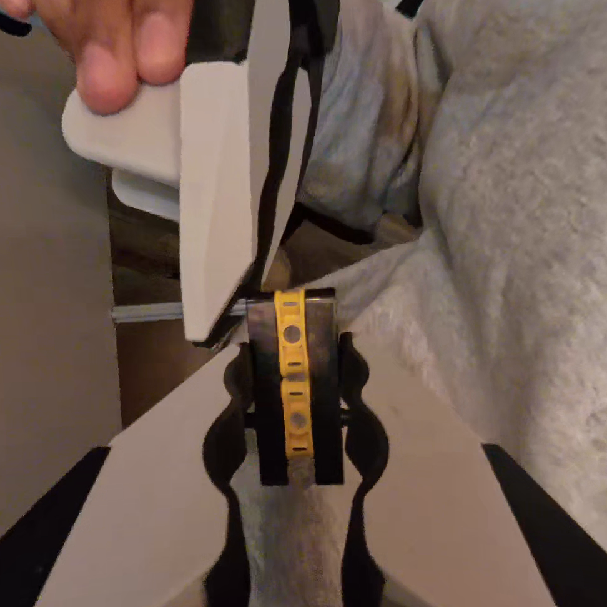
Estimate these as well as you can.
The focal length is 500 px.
The camera is separated from the spot at pixel (256,384) by 5 inches.
Depth-wise, the spot at pixel (351,122) exceeds the spot at pixel (148,429) by 8 inches.
The estimated distance from the spot at pixel (569,275) to the spot at pixel (256,384) is 4 inches.
